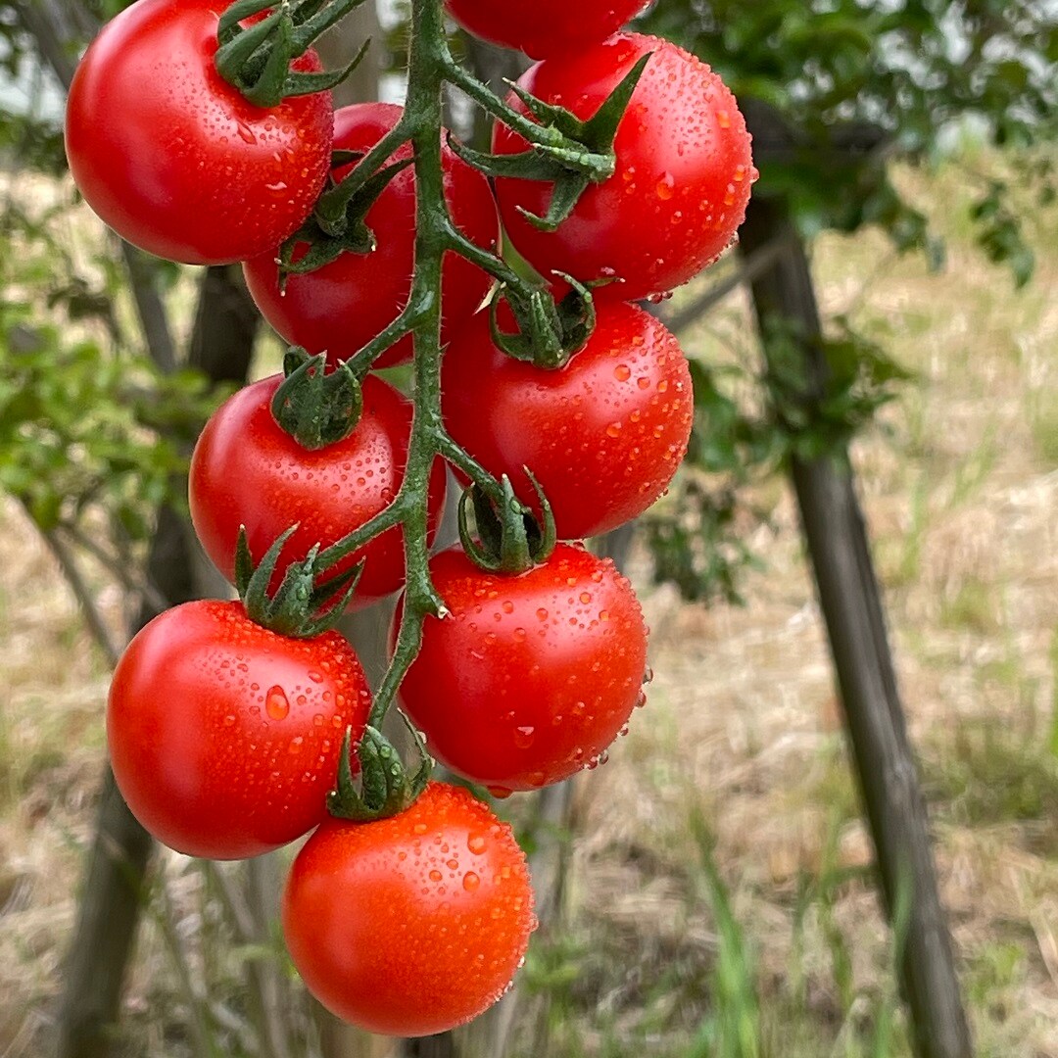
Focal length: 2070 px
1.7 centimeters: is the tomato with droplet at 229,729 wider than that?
Yes
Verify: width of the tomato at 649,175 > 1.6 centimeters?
Yes
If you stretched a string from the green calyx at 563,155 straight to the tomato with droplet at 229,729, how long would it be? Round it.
Approximately 8 centimeters
